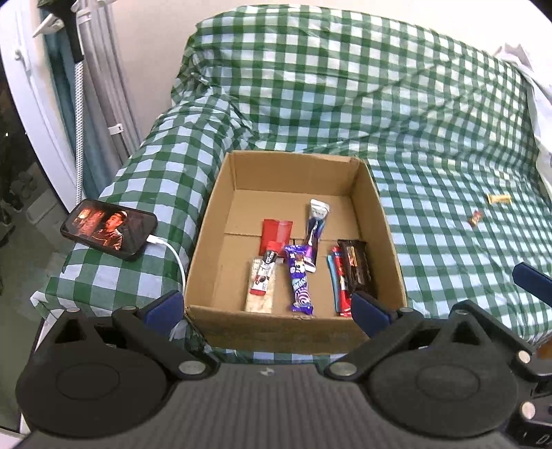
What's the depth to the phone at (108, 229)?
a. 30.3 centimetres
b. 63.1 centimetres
a.
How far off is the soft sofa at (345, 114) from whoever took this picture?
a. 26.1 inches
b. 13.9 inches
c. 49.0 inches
a.
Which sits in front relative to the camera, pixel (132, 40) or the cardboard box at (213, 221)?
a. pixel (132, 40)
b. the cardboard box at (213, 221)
b.
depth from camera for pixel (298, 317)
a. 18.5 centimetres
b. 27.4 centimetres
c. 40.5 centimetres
b.
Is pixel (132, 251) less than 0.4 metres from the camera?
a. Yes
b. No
a.
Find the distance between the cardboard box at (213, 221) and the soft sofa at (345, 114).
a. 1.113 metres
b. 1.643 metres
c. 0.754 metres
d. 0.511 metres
d.
